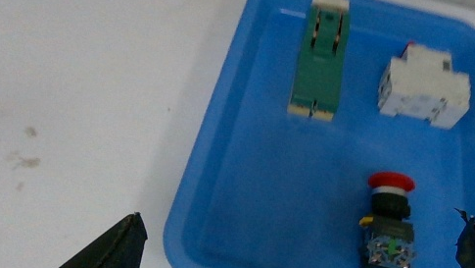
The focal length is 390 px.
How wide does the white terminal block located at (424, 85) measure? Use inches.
3.2 inches.
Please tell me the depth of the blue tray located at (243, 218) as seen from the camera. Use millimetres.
317 millimetres.
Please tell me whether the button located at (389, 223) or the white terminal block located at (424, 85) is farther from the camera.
The white terminal block.
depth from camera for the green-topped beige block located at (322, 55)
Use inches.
14.6 inches.
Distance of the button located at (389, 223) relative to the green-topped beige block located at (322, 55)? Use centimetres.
16.7 centimetres.
